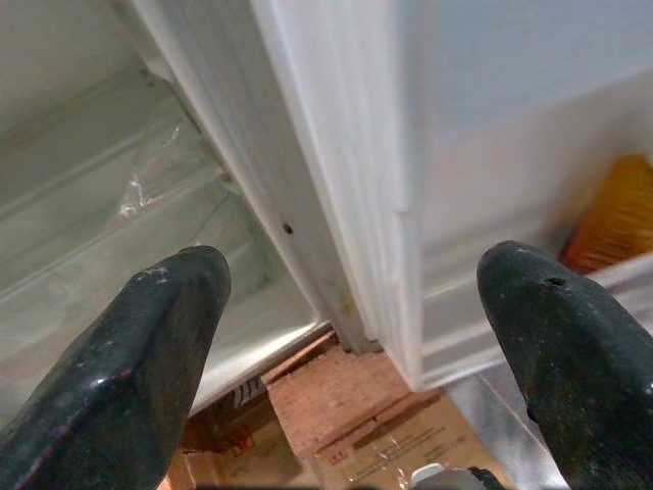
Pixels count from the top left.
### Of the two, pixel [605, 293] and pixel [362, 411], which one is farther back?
pixel [362, 411]

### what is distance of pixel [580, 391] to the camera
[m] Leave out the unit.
0.065

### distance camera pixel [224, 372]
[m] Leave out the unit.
0.507

